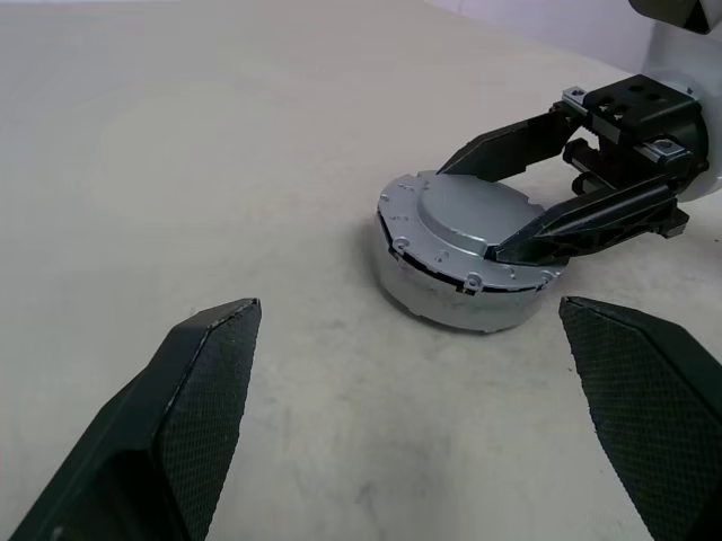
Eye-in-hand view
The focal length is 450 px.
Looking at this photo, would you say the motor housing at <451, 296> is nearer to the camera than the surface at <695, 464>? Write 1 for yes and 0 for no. 0
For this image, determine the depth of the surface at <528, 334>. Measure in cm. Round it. approx. 21 cm
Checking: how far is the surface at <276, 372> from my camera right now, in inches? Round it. approx. 7 in
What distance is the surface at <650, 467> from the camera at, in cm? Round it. approx. 7 cm
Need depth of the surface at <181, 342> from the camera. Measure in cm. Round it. approx. 7 cm
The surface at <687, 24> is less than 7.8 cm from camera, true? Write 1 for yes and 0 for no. 0
